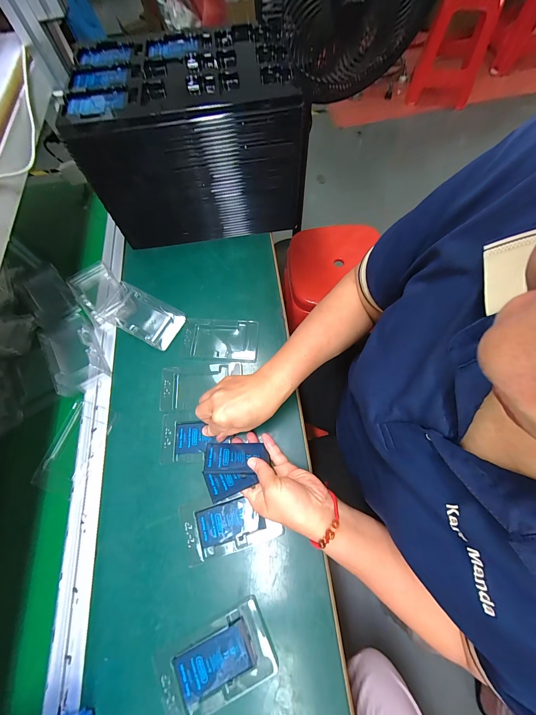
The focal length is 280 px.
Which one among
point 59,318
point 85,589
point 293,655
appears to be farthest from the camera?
point 59,318

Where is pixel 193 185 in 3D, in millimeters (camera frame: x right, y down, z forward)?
(-125, -287, 467)

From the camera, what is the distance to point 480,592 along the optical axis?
0.655 ft

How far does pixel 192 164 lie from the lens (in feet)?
1.416

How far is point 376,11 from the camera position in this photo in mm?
518

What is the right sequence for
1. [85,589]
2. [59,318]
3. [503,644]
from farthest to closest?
1. [59,318]
2. [85,589]
3. [503,644]

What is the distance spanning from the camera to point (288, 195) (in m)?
0.502

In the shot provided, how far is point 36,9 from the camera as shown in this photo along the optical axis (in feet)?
1.290

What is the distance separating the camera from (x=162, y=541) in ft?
1.201

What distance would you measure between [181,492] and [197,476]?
1.17 inches

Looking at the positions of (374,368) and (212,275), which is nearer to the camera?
(374,368)

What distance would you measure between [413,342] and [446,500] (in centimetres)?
12.6

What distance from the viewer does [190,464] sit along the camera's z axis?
399 millimetres

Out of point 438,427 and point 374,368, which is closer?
point 438,427

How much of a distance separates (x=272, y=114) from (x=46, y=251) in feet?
2.254

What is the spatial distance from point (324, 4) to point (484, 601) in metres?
0.830

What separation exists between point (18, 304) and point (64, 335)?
12.8 cm

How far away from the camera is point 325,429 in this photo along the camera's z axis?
2.015ft

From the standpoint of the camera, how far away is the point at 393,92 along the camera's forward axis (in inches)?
71.50

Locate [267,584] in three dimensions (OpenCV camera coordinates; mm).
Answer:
(-1, 283, 348)

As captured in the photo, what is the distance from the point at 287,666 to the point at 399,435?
304mm

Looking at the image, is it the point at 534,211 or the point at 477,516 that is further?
the point at 477,516

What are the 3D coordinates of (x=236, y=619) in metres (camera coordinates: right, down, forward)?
(-0.038, 0.314, 0.335)
